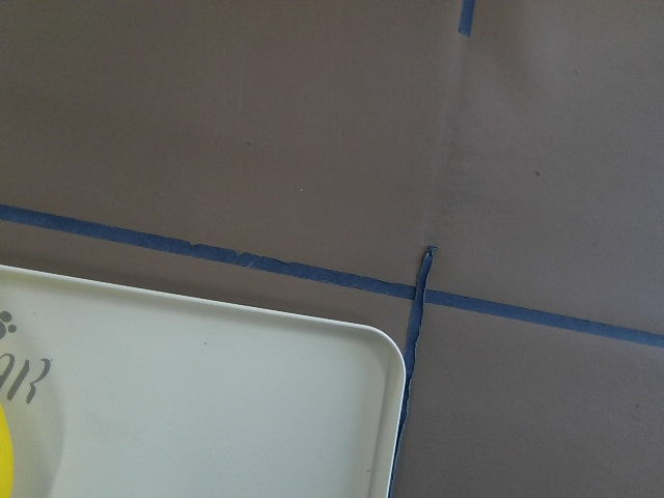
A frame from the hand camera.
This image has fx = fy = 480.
What distance separates point (x=611, y=316) from the camera? Answer in a sentence. -> The depth of point (x=611, y=316) is 37.9 cm.
Camera distance of point (x=482, y=445)? Answer in a sentence. -> The depth of point (x=482, y=445) is 35.5 cm.
is point (x=376, y=112) further away than 80 cm from cam
(Y/N) -> N
